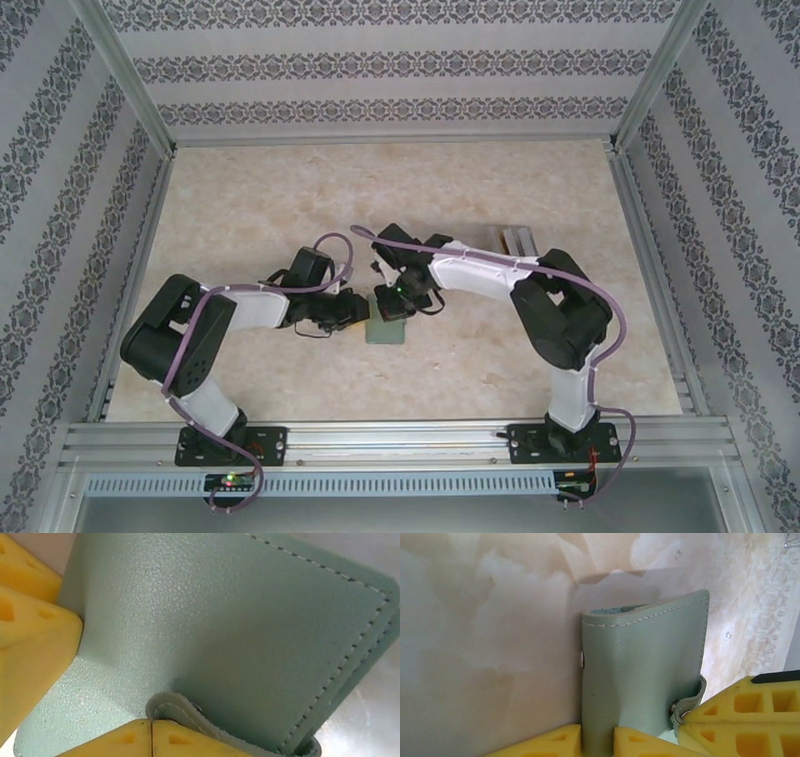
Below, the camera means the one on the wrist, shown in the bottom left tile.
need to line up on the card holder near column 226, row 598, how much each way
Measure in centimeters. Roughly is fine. That's 2cm to the right and 4cm up.
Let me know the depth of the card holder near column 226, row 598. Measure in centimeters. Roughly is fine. Depth: 8cm.
